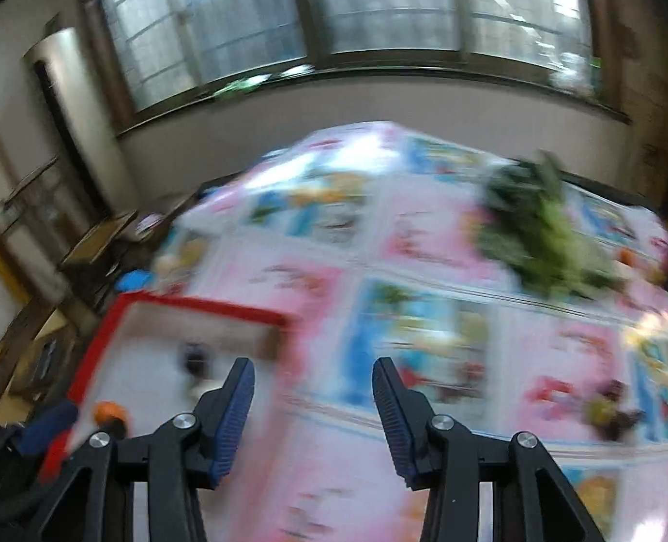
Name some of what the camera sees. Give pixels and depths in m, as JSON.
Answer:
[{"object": "tray", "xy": [199, 306], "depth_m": 0.237}, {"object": "colourful tablecloth", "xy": [364, 287], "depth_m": 0.265}, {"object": "dark fruit", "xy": [194, 359], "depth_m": 0.201}, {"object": "orange", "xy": [110, 413], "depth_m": 0.159}]

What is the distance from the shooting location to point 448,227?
0.302m

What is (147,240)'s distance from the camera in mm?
992

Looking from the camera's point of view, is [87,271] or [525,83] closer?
[525,83]

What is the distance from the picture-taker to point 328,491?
0.495 ft

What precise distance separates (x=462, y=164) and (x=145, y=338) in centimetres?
43.6

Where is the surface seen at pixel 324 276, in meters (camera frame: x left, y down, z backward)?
(0.009, 0.005, -0.271)

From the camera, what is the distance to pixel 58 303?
127.5cm

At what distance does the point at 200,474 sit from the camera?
0.190ft

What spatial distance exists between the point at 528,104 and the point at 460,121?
290 mm

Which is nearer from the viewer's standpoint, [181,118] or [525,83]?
[525,83]

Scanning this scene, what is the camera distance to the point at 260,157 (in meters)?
1.257

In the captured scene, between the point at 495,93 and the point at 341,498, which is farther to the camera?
the point at 495,93

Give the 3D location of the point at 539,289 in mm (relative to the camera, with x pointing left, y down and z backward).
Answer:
(-203, 15, -242)

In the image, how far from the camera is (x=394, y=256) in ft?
0.927

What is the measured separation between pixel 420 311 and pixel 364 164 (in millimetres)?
201

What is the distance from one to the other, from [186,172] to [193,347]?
1.496 metres

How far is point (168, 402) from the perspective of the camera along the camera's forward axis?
194 millimetres
